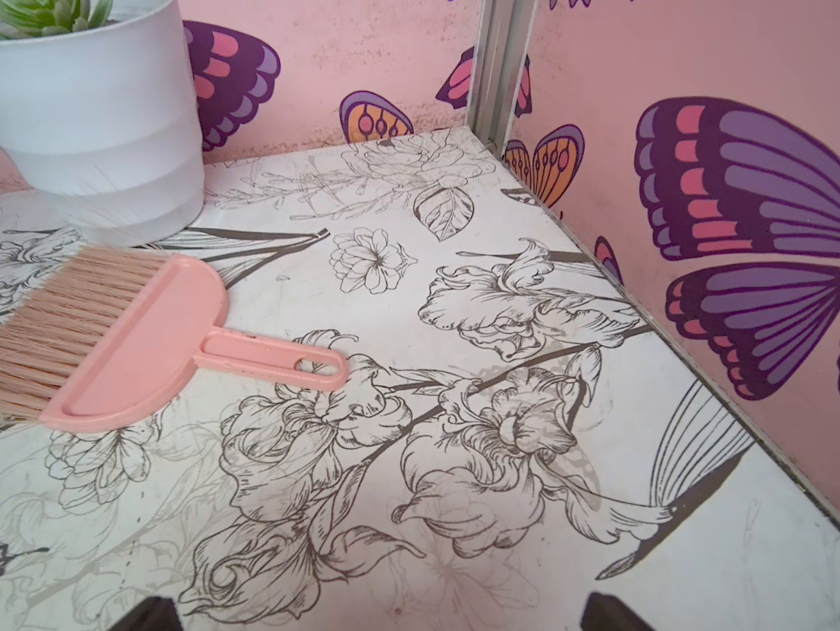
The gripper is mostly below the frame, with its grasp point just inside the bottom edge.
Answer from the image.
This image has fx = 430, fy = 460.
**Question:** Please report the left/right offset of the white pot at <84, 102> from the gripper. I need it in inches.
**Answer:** 5.9 in left.

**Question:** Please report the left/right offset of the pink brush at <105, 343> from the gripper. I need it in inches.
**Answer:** 5.7 in left.

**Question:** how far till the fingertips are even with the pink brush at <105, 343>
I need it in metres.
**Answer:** 0.146 m.

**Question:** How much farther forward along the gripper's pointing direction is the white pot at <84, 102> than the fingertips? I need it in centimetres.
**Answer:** 18.8 cm.

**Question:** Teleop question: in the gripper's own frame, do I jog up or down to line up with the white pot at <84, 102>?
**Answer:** Up.

